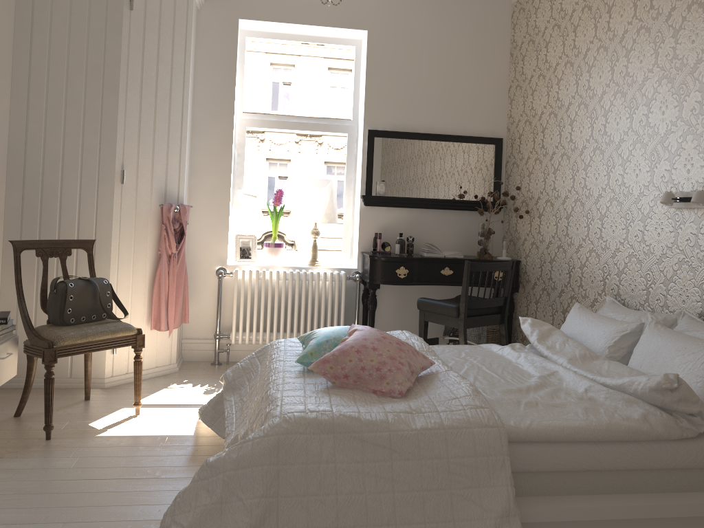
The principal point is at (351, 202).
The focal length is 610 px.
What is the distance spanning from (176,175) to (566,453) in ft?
9.72

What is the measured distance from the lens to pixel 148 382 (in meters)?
3.77

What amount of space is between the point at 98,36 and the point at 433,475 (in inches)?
124

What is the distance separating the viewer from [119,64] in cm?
365

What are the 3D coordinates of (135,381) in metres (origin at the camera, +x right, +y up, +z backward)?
(-1.13, -0.94, -3.18)

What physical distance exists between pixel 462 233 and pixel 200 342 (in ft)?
6.87

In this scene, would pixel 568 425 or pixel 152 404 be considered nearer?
pixel 568 425

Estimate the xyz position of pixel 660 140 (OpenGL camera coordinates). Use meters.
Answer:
(1.46, 0.30, -2.87)

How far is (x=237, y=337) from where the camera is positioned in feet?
14.0

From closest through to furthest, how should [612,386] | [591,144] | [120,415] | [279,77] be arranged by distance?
1. [612,386]
2. [120,415]
3. [591,144]
4. [279,77]

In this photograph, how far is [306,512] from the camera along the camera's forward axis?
1.65m

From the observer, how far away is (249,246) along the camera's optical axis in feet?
14.7

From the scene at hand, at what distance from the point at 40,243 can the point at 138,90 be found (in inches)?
43.4

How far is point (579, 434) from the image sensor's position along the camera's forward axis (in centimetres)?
187

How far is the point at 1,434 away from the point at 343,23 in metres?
3.34

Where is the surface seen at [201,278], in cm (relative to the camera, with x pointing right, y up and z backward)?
(-108, -54, -435)

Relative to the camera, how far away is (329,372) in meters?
2.11

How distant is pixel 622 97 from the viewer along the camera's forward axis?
320cm

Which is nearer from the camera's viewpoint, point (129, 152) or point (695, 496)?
point (695, 496)

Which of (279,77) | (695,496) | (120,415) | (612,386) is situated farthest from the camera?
(279,77)

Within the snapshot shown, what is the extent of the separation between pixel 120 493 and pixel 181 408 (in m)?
0.99

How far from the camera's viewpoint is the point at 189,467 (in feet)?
8.44

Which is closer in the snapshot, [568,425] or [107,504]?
[568,425]
